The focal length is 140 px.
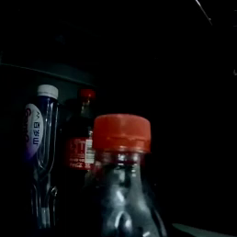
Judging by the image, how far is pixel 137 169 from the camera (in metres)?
0.087

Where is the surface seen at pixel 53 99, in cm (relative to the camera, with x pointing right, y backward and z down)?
(-9.1, -19.0, -3.0)

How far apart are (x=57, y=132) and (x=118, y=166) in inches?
5.25

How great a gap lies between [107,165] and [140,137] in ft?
0.095

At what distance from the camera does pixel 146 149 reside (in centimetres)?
9.0

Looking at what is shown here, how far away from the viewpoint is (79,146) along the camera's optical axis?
0.188 m

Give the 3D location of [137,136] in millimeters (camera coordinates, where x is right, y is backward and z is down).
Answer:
(12, -88, 11)

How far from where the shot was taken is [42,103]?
17.7 cm

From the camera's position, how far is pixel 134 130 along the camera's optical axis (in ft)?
0.291

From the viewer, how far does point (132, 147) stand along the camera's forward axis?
8.6cm

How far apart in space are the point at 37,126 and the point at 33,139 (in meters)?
0.017

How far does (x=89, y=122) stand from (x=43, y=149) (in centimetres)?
8.0

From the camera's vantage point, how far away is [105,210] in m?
0.072

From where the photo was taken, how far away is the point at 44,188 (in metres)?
0.155

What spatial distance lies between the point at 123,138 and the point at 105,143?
1.2cm

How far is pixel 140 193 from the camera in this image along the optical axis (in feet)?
0.265

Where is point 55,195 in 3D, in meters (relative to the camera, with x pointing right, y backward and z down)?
(-0.092, -0.165, 0.107)

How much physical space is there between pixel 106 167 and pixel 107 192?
17 millimetres
